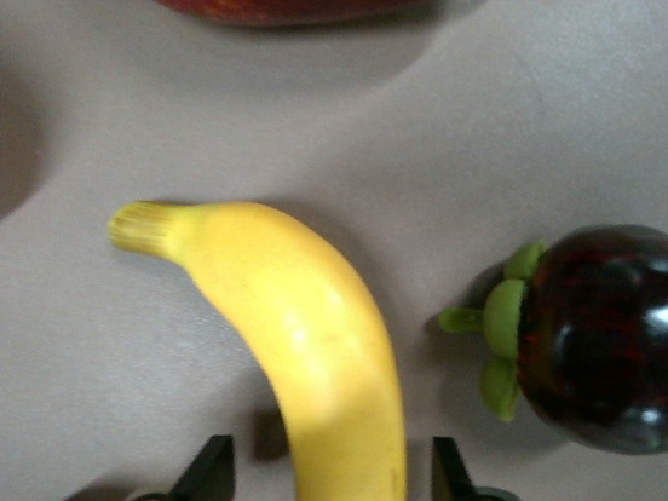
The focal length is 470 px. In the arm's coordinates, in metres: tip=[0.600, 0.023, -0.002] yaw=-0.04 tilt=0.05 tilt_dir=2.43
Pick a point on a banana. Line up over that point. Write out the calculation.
Banana: pixel (309, 339)
Spot straight below the gripper: (331, 472)
Gap right in the picture ≈ -0.001 m
Gap up in the picture ≈ 0.053 m
Picture right, in the arm's axes = (cos(yaw), sin(yaw)) = (cos(-0.04), sin(-0.04)) = (0.999, -0.040)
Picture up, in the arm's axes = (-sin(yaw), cos(yaw)) = (0.040, 0.999)
Move = gap right × picture right + gap up × picture up = -0.001 × (0.999, -0.040) + 0.053 × (0.040, 0.999) = (0.001, 0.053) m
New position = tip + move = (0.600, 0.023) + (0.001, 0.053) = (0.601, 0.076) m
Length of the move = √(0.001² + 0.053²) = 0.053 m
Lined up to begin with (within 0.02 m)? 0.053 ≥ 0.02, so no
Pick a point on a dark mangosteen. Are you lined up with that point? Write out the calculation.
Dark mangosteen: pixel (623, 339)
Spot straight below the gripper: (331, 472)
Gap right in the picture ≈ 0.074 m
Gap up in the picture ≈ 0.054 m
Picture right, in the arm's axes = (cos(yaw), sin(yaw)) = (cos(-0.04), sin(-0.04)) = (0.999, -0.040)
Picture up, in the arm's axes = (-sin(yaw), cos(yaw)) = (0.040, 0.999)
Move = gap right × picture right + gap up × picture up = 0.074 × (0.999, -0.040) + 0.054 × (0.040, 0.999) = (0.076, 0.051) m
New position = tip + move = (0.600, 0.023) + (0.076, 0.051) = (0.676, 0.074) m
Length of the move = √(0.076² + 0.051²) = 0.092 m
Lined up (within 0.02 m)? 0.092 ≥ 0.02, so no
